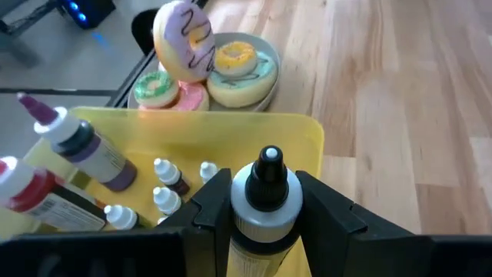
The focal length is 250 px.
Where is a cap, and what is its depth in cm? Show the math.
Pixel: (16, 170)
Edges: (17, 158), (17, 195)
Span in pixels = 195 - 158 = 37 px
Physical span ≈ 2.5 cm
Distance = focal length × physical span / span in pixels = 250 × 2.5 / 37 = 16.9 cm
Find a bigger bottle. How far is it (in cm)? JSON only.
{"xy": [265, 189], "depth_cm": 7.9}
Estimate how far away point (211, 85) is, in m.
0.28
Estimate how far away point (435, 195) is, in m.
0.18
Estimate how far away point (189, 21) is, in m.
0.25
